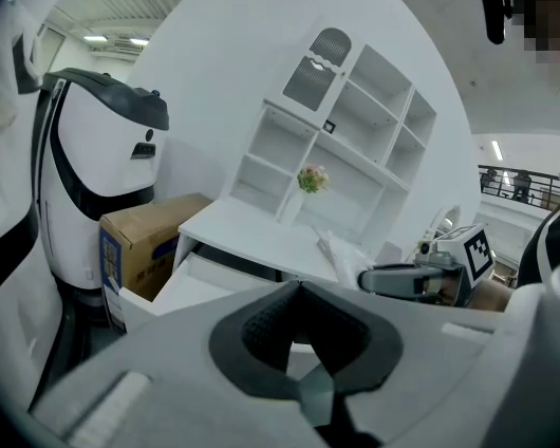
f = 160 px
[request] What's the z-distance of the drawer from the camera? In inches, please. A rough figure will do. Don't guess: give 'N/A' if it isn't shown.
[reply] 21
